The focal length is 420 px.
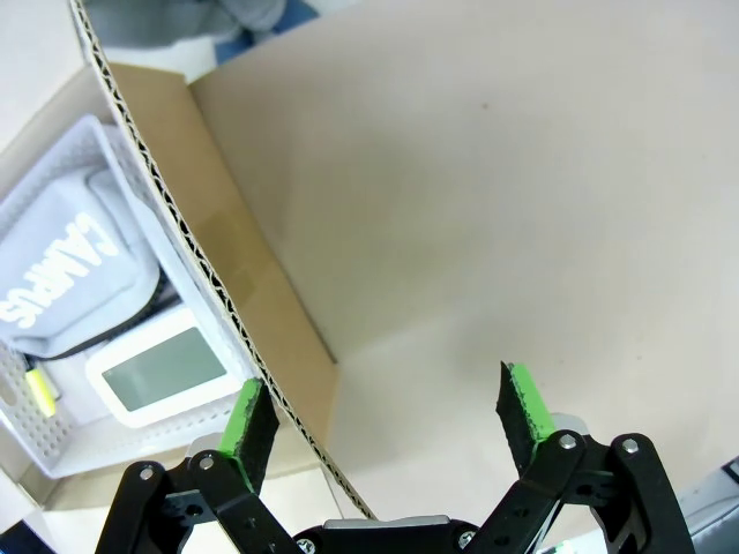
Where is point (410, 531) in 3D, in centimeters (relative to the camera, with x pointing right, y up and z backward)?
(0.8, -5.2, -7.9)

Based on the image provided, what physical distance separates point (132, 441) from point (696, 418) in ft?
1.894

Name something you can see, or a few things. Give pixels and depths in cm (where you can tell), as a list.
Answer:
- screen (157, 371)
- grey pouch lettered CAMPUS (64, 270): 22.9 cm

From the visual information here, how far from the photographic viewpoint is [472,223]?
0.289 meters

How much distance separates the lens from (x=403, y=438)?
0.361 metres

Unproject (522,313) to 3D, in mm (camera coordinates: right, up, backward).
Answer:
(118, -22, -313)

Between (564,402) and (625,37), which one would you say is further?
(564,402)

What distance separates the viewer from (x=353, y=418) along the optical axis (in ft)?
1.162

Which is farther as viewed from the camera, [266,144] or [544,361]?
[544,361]

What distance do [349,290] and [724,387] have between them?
416 mm

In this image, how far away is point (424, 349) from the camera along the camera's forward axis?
1.073 ft

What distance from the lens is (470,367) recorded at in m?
0.332

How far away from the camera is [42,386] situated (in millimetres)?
328

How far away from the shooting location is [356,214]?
0.291 m

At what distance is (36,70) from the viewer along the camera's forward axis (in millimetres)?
149

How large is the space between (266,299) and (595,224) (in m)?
0.240

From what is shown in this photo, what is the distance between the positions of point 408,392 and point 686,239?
272 mm
